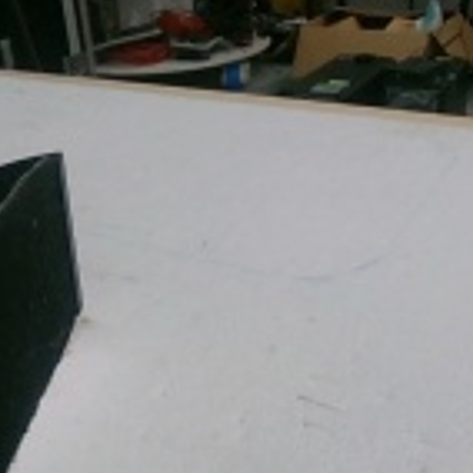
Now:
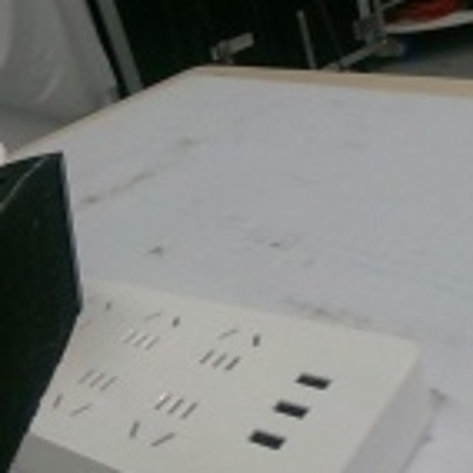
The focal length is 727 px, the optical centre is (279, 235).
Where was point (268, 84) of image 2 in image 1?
out of view
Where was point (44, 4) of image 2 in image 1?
out of view
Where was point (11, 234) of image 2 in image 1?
on the gripper
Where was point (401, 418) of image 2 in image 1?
hidden
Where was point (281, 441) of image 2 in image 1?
out of view
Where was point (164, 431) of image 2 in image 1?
out of view
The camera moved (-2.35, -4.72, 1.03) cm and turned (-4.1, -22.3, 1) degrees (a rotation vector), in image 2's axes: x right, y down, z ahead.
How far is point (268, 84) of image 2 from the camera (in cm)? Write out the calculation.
Match in image 1: out of view, so can't triangulate
Depth by eye ~ 66.9 cm
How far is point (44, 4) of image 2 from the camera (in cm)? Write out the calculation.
Match in image 1: out of view, so can't triangulate
Depth by eye ~ 181.2 cm
